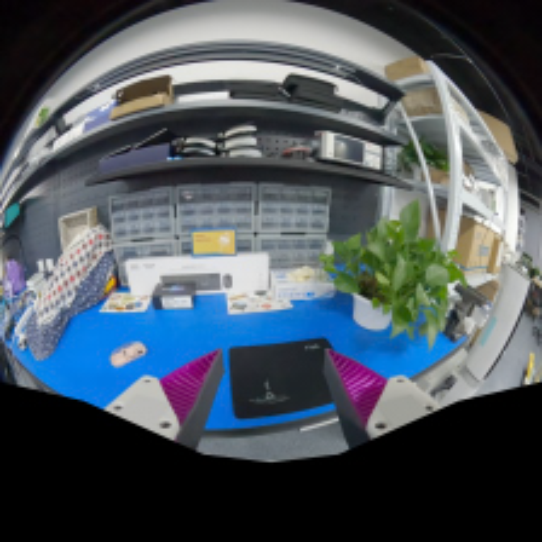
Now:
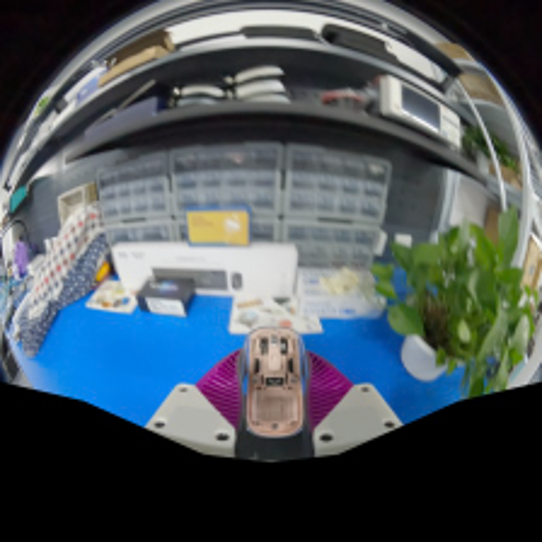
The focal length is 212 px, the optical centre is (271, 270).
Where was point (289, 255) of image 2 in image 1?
[263, 259]
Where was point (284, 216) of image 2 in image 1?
[257, 233]
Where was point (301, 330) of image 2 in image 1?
[278, 308]
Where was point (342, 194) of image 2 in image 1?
[297, 215]
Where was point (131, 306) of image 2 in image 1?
[145, 306]
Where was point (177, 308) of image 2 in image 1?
[187, 302]
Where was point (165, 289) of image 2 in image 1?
[175, 290]
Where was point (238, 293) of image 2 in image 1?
[228, 291]
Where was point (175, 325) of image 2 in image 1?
[186, 315]
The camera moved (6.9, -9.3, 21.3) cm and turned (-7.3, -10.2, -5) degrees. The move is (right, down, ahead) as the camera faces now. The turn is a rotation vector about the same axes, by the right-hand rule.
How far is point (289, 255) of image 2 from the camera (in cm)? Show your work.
In image 1: (263, 259)
Lens distortion: small
Without the rotation = (263, 259) rotated by (7.3, 10.2, 5) degrees = (303, 232)
Parallax in y = 232 - 255 = -23 px
Pixels from centre = 232 - 270 = -38 px
Depth = (focal length × move down - pixels from centre × move ahead) / parallax = (212 × (-9.3) - (-38) × 21.3) / (-23) = (-1971.6 - (-809.4)) / (-23) = -1162.2 / (-23) = 50.5 cm
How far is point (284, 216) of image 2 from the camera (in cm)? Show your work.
In image 1: (257, 233)
Lens distortion: small
Without the rotation = (257, 233) rotated by (7.3, 10.2, 5) degrees = (300, 205)
Parallax in x = 300 - 284 = 16 px
Pixels from centre = 300 - 271 = 29 px
Depth = (focal length × move right - pixels from centre × move ahead) / parallax = (212 × 6.9 - 29 × 21.3) / 16 = (1462.8 - 617.7) / 16 = 845.1 / 16 = 52.8 cm
